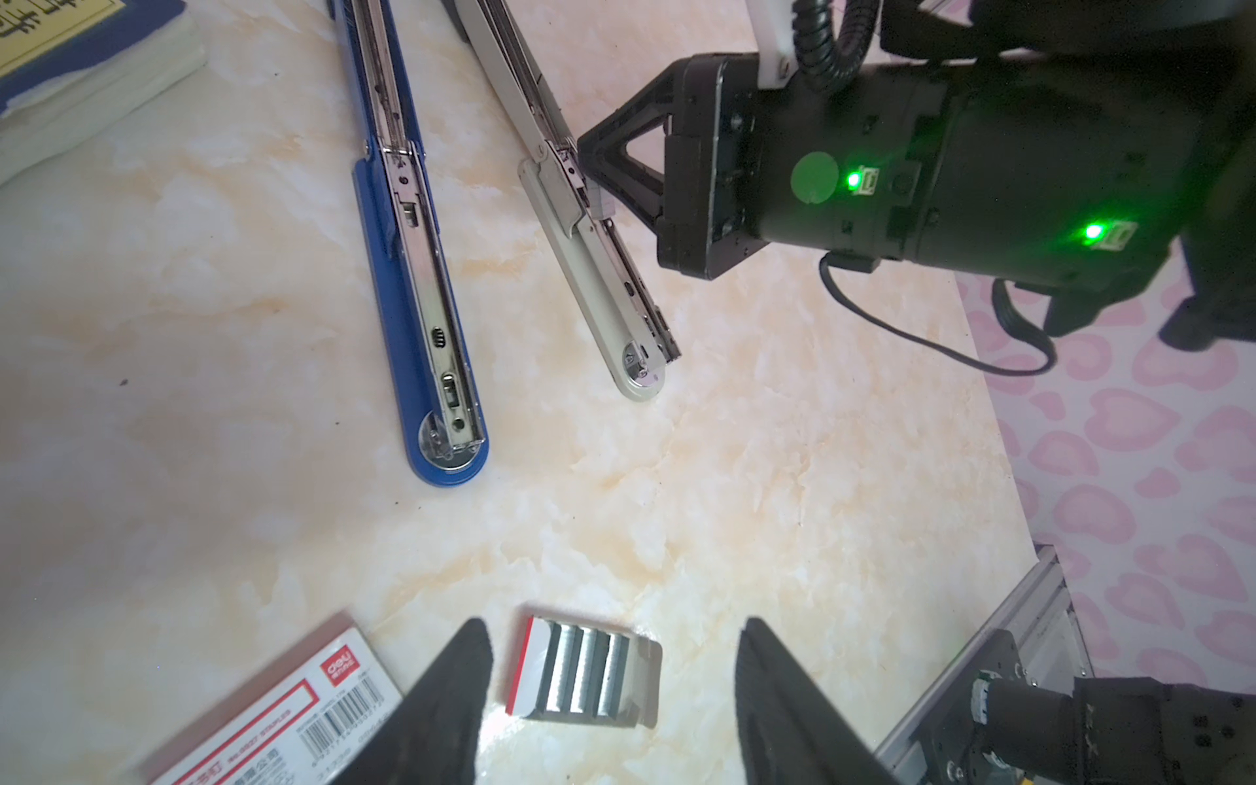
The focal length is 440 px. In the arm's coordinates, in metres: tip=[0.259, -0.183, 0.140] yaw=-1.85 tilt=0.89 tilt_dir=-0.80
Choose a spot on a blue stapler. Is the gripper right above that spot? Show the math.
Blue stapler: pixel (438, 401)
Where the gripper would land: (454, 582)
Error right in the image ≈ -0.020 m
Error up in the image ≈ 0.071 m
Image right, in the arm's axes = (cos(yaw), sin(yaw)) = (cos(-1.85), sin(-1.85)) = (-0.276, -0.961)
Image up, in the arm's axes = (-sin(yaw), cos(yaw)) = (0.961, -0.276)
Move = error right × image right + error up × image up = -0.020 × (-0.276, -0.961) + 0.071 × (0.961, -0.276) = (0.074, 0.000) m
Target = tip + move = (0.259, -0.183) + (0.074, 0.000) = (0.333, -0.183) m
Length of the move = √(0.074² + 0.000²) = 0.074 m
Lined up (within 0.02 m)? 0.074 ≥ 0.02, so no
